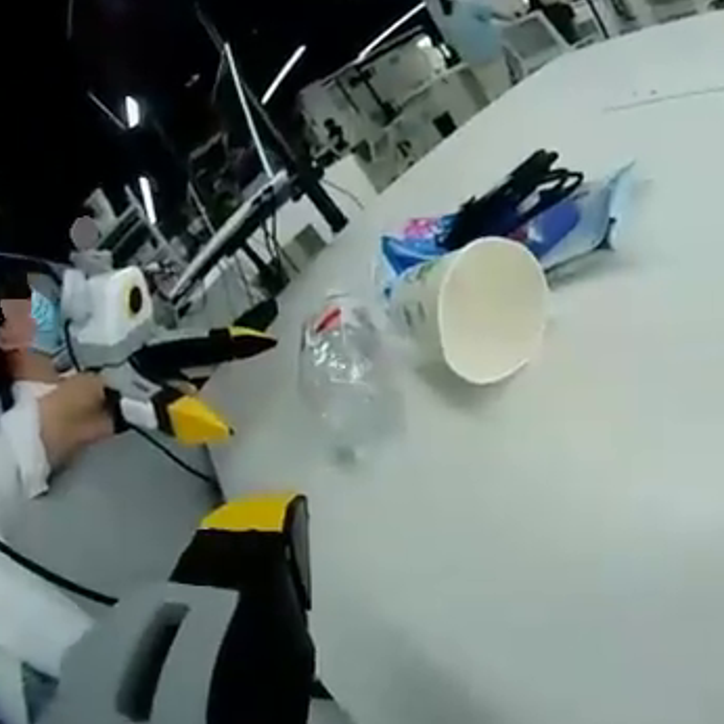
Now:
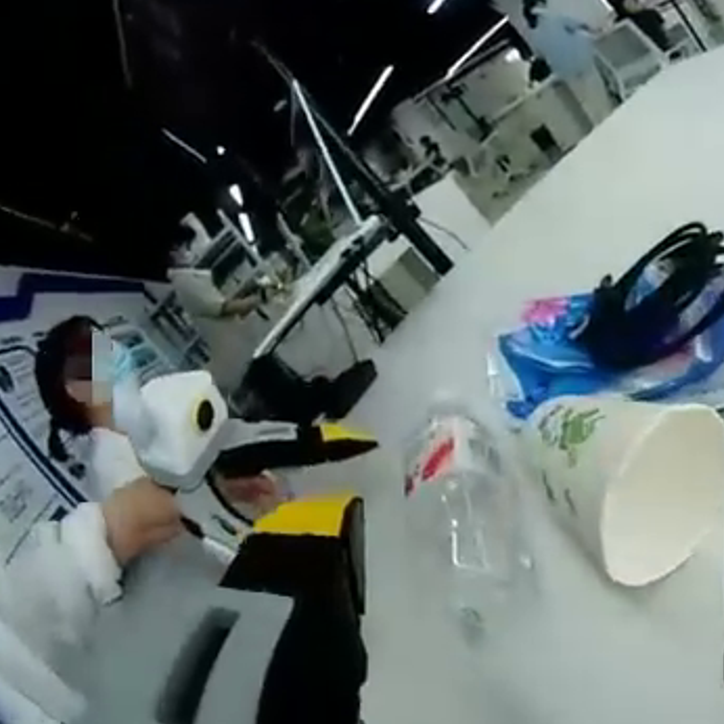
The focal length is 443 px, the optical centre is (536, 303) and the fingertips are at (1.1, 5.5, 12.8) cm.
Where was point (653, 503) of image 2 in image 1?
[482, 312]
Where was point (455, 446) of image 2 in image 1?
[341, 312]
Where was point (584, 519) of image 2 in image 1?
[430, 324]
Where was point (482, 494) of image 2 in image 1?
[359, 342]
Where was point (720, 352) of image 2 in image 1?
[550, 238]
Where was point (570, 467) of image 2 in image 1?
[421, 288]
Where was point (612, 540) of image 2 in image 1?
[448, 338]
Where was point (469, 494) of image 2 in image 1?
[349, 340]
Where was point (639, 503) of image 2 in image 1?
[469, 309]
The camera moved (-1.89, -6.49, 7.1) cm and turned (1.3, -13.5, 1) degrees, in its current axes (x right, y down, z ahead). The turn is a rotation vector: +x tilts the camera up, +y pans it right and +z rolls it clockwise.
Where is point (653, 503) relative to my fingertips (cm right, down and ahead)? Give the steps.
In image 1: (482, 312)
Lens distortion: too large to triangulate
Depth ≈ 14.6 cm
Right of the camera ≈ 4.3 cm
Down from the camera ≈ 7.3 cm
Offset = (right, down, depth) - fingertips = (4.3, 7.3, 14.6) - (1.1, 5.5, 12.8) = (3.2, 1.8, 1.8) cm
If I closed now, would that point be between the fingertips? no
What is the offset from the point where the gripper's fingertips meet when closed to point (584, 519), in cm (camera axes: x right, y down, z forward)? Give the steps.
In image 1: (430, 324)
Lens distortion: too large to triangulate
Depth ≈ 14.4 cm
Right of the camera ≈ 1.7 cm
Down from the camera ≈ 7.7 cm
Offset = (right, down, depth) - fingertips = (1.7, 7.7, 14.4) - (1.1, 5.5, 12.8) = (0.6, 2.2, 1.6) cm
If I closed now, would that point be between the fingertips? no
